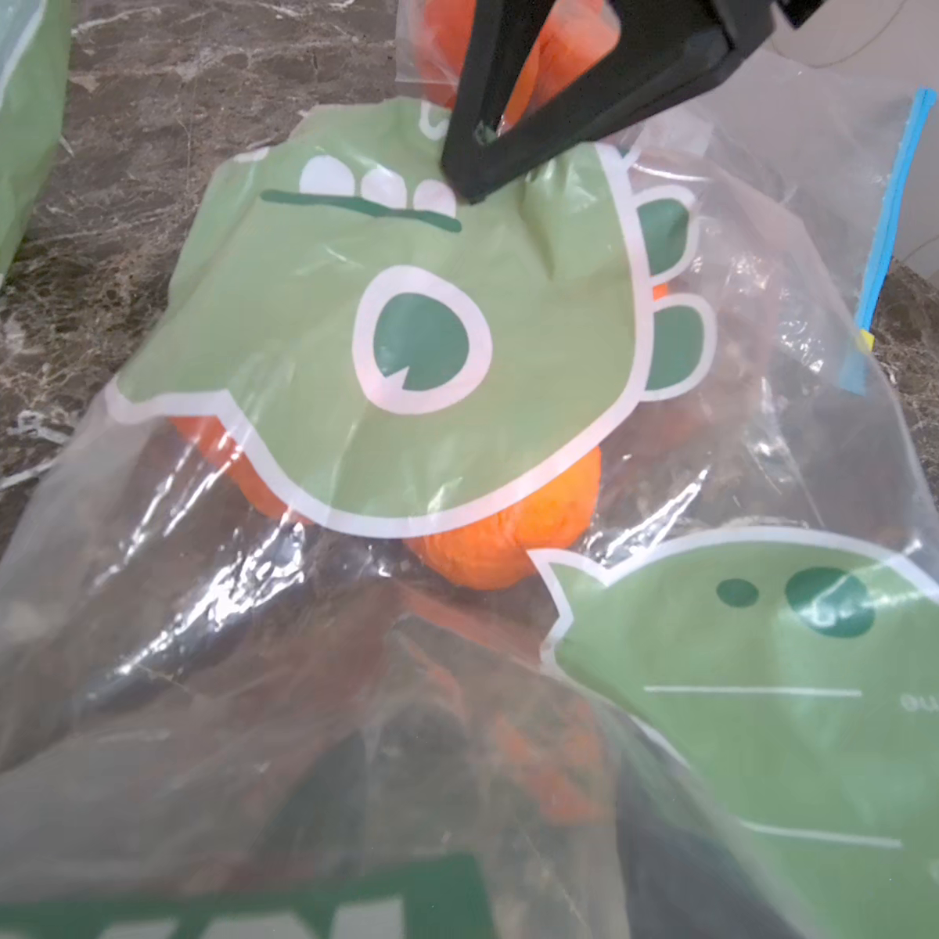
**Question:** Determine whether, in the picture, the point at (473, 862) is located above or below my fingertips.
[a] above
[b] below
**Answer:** [b]

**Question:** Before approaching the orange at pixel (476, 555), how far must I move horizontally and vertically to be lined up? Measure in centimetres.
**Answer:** left by 0.2 cm / up by 0.1 cm

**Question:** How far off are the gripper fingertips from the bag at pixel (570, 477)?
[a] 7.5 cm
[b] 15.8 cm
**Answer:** [a]

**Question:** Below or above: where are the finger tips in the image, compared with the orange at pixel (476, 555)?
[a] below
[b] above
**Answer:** [a]

